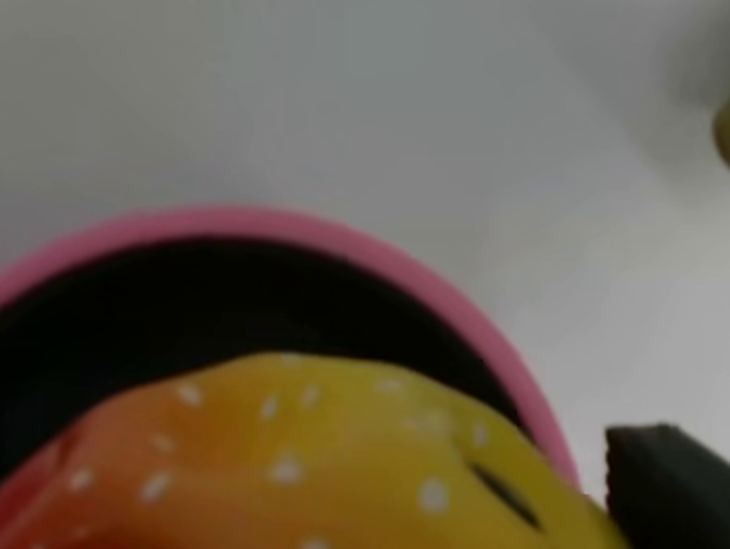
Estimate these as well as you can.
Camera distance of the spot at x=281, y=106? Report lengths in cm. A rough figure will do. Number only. 19
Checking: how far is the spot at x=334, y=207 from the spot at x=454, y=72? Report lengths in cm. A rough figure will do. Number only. 3
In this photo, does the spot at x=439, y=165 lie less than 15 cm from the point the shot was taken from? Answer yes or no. No.
